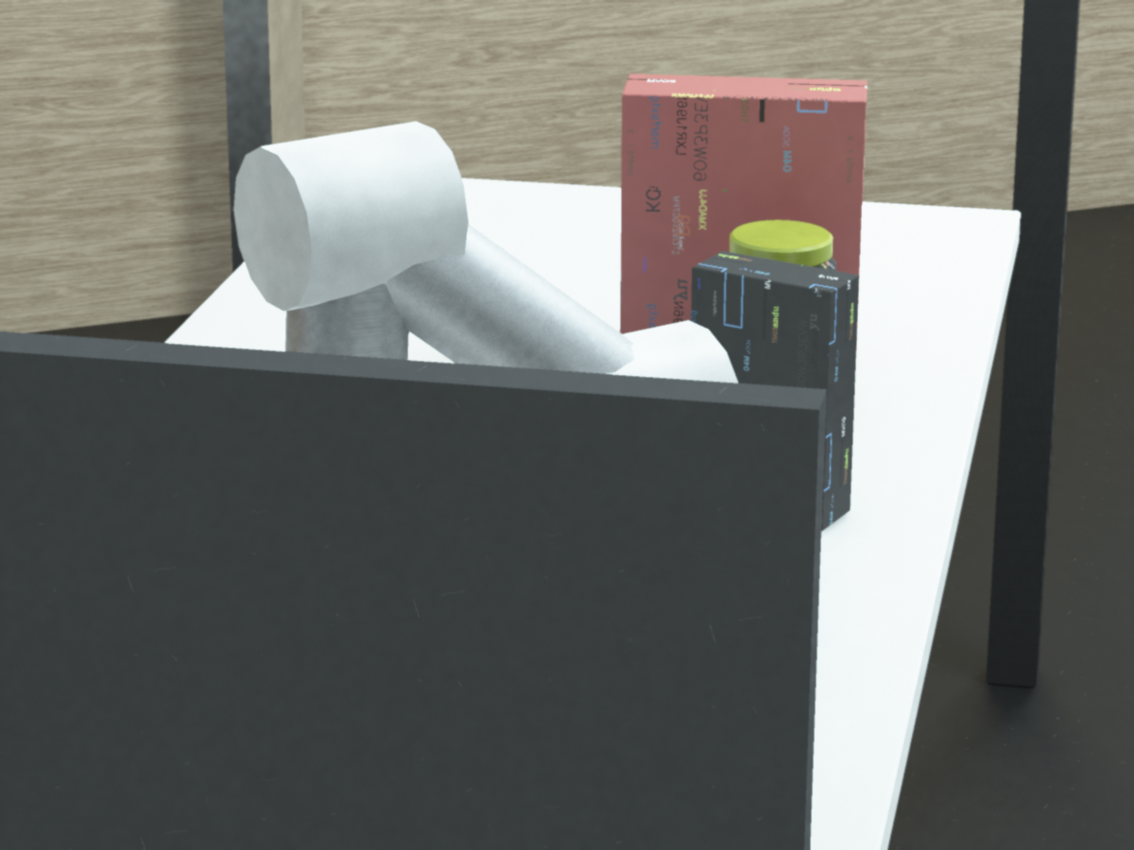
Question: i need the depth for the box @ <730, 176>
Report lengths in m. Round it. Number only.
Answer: 2.2

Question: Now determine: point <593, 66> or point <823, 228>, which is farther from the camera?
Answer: point <593, 66>

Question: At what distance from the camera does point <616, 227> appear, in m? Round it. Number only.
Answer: 2.5

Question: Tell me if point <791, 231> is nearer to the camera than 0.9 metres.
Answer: No

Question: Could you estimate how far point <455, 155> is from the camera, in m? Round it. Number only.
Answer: 4.7

